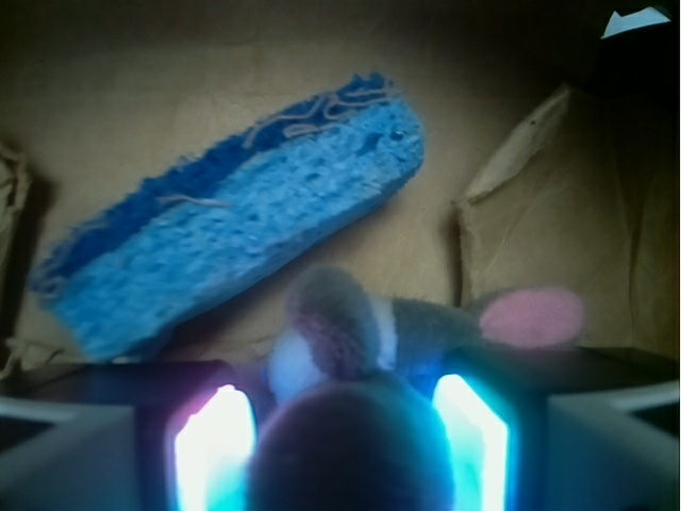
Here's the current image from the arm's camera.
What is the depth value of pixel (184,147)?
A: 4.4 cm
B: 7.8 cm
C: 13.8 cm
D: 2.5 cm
B
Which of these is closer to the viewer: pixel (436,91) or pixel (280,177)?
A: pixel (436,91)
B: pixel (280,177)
B
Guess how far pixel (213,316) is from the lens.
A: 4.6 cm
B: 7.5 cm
B
